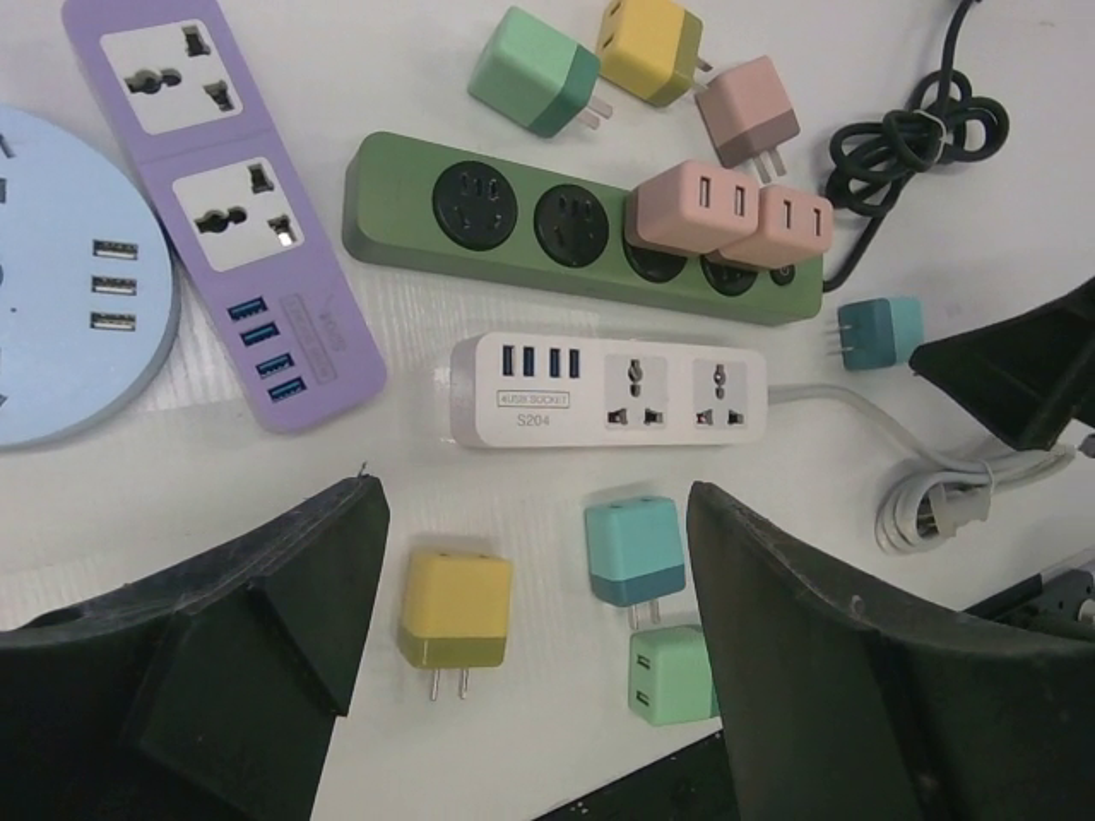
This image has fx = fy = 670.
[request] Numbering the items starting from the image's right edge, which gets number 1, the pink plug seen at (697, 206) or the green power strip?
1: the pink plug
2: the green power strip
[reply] 1
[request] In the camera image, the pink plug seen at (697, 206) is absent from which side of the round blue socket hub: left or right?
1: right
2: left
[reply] 2
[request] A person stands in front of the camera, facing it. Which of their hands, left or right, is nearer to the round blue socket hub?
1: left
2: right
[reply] 2
